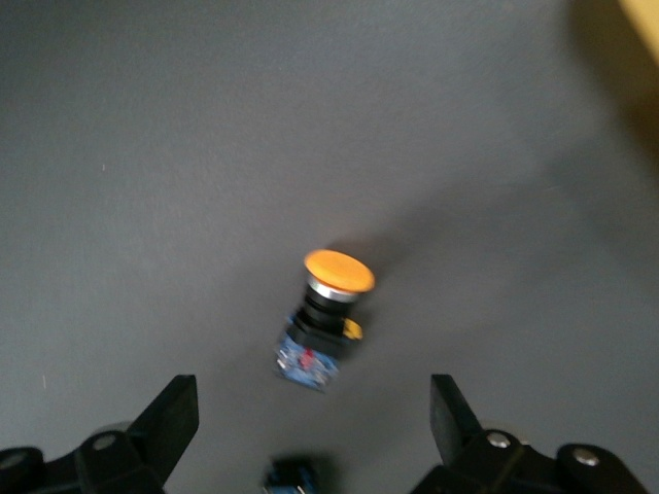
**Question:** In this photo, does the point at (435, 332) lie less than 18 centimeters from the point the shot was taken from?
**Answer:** no

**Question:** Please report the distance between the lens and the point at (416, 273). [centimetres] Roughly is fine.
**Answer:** 24

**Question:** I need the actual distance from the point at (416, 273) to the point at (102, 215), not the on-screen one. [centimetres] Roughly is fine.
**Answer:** 20

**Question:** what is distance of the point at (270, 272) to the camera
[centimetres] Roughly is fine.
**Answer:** 25

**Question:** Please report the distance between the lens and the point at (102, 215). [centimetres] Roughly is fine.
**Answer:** 25

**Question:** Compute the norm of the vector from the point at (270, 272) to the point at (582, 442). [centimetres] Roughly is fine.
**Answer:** 23

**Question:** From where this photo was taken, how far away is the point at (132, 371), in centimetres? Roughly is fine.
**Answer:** 28

